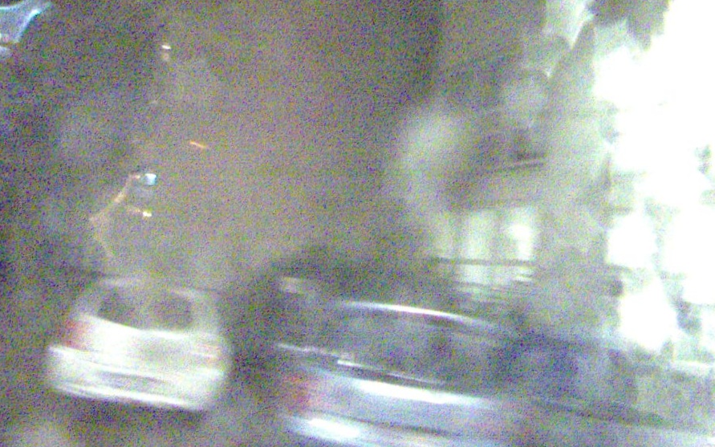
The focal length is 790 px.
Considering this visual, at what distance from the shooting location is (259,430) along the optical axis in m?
9.31

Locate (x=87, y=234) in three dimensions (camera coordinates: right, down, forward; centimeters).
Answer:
(-990, 48, 3083)

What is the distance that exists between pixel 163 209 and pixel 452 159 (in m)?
7.78

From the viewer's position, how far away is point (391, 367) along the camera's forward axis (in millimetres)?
5128

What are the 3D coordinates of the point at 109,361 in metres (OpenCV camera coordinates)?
(-2.48, 1.36, 8.26)

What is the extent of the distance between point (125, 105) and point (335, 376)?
22.6 m

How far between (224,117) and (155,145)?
1889mm

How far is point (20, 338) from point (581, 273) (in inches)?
457

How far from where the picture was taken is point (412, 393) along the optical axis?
511 centimetres

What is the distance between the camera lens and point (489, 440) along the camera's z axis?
5.10 meters

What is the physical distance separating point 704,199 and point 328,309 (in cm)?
786

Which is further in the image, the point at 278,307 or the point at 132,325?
the point at 278,307

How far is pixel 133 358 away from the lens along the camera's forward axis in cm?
829

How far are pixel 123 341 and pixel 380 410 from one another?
4.10 meters

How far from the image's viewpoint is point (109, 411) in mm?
8140

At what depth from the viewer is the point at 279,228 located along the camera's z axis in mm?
22328

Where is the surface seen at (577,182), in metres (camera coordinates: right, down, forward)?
(5.02, -0.91, 17.83)

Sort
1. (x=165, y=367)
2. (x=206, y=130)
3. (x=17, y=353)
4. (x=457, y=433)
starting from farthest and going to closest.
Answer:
1. (x=206, y=130)
2. (x=17, y=353)
3. (x=165, y=367)
4. (x=457, y=433)

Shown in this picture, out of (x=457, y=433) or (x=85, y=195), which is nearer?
(x=457, y=433)

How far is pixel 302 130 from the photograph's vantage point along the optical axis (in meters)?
22.7

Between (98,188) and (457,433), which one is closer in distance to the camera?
(457,433)

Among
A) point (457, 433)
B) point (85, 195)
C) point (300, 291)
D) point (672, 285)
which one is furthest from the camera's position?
point (85, 195)

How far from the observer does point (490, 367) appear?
17.4 feet
